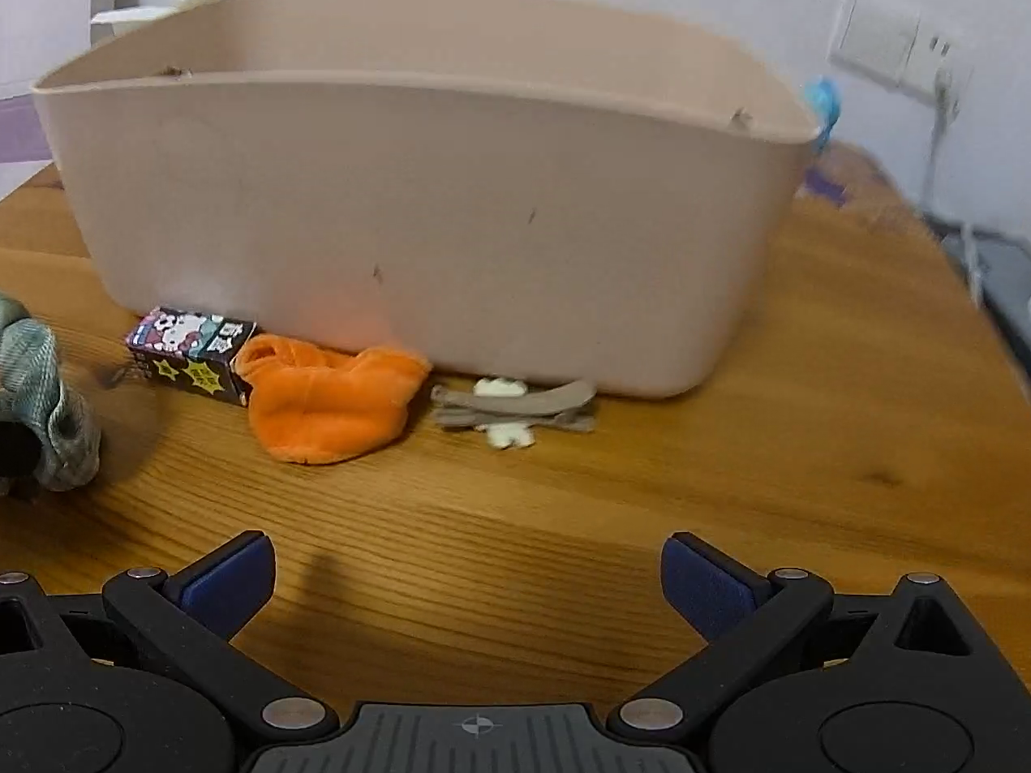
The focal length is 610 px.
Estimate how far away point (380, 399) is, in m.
0.202
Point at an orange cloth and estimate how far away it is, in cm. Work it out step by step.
Pixel: (320, 408)
Endpoints: (251, 395), (406, 413)
Size in the image = sqrt((406 - 251)**2 + (413 - 395)**2) = 156 px
Actual size ~ 5.4 cm
Distance from the camera = focal length * actual size / size in the image = 610 * 5.4 / 156 = 21.1 cm
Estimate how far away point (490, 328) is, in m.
0.206
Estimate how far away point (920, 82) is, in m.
0.448
